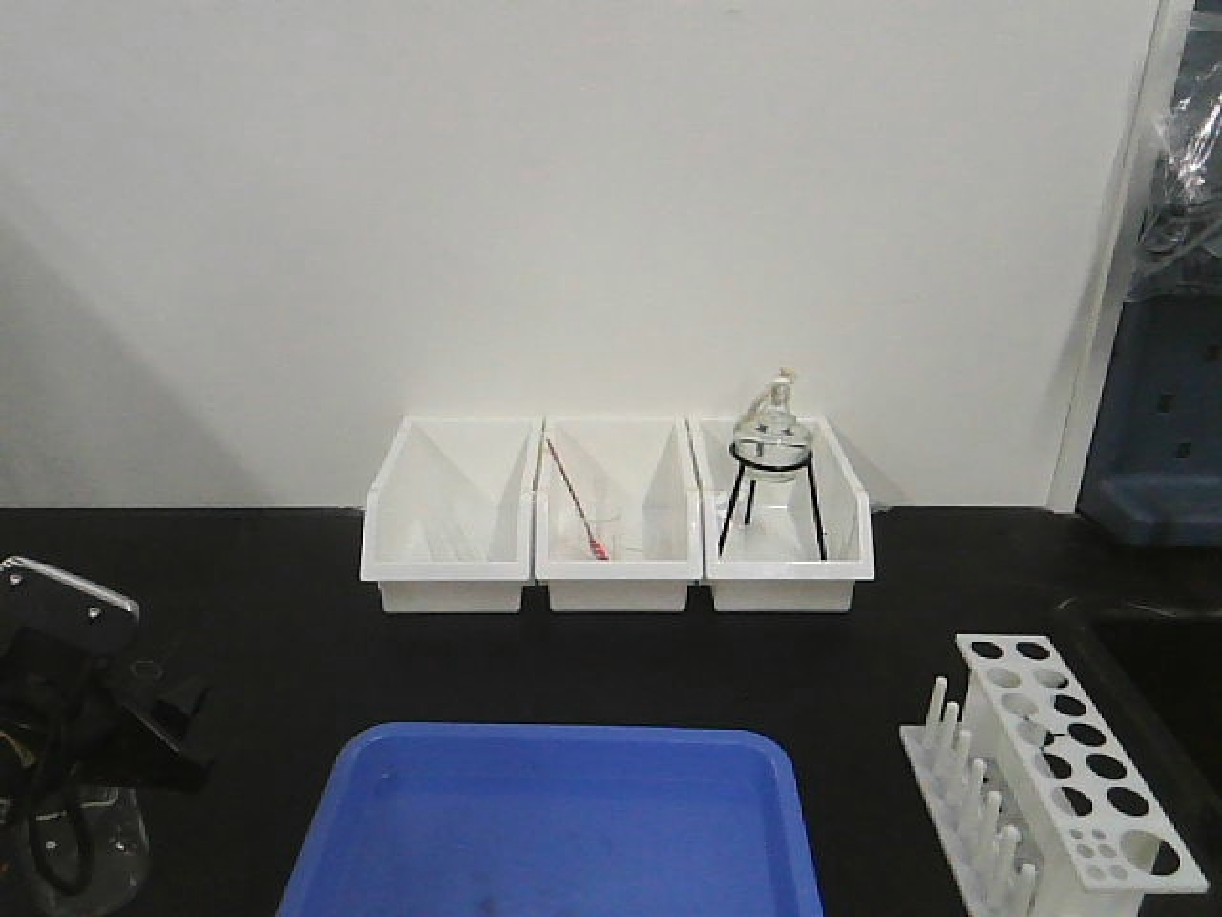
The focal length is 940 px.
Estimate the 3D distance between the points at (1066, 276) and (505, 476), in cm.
63.6
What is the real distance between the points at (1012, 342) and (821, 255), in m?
0.239
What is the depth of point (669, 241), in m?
0.963
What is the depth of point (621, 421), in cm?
104.1
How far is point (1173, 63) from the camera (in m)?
0.872
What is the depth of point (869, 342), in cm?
100.6
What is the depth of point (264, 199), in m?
0.953
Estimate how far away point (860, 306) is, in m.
0.990
